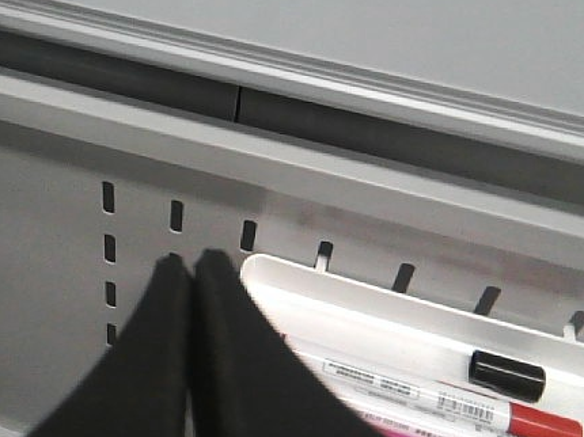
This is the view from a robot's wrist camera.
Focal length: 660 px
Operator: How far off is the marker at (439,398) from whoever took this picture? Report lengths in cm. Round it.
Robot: The marker at (439,398) appears at a camera distance of 31cm.
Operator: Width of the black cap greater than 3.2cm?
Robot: No
